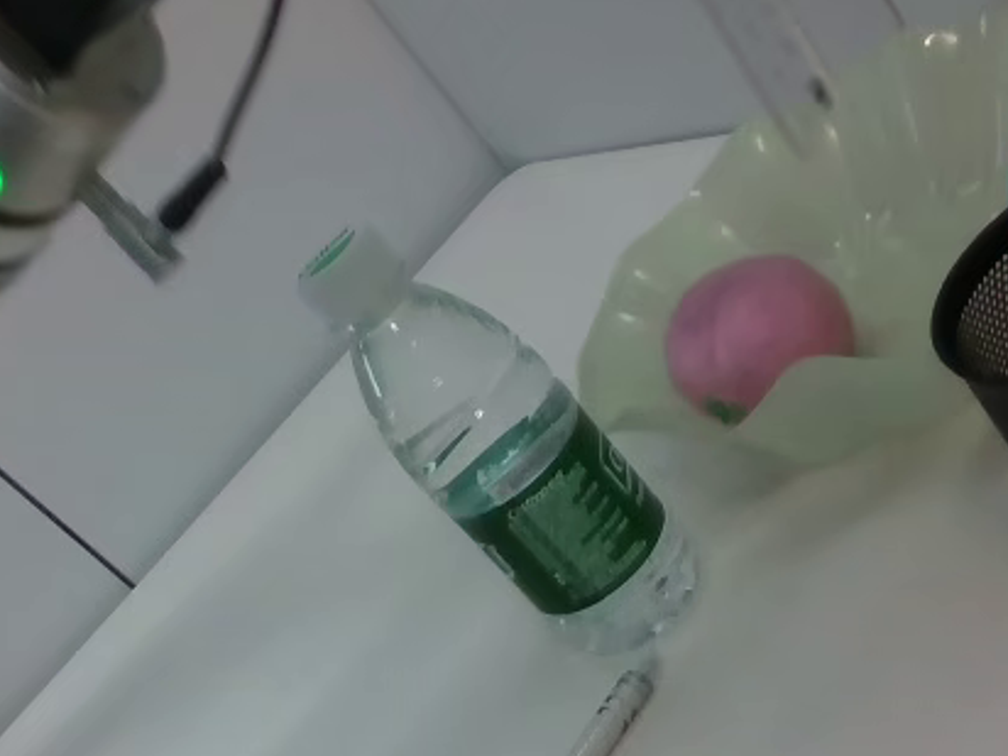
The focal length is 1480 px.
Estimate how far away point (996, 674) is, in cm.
41.7
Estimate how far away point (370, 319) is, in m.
0.480
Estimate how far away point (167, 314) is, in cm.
94.1
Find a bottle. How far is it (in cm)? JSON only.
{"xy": [529, 488], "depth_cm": 49.7}
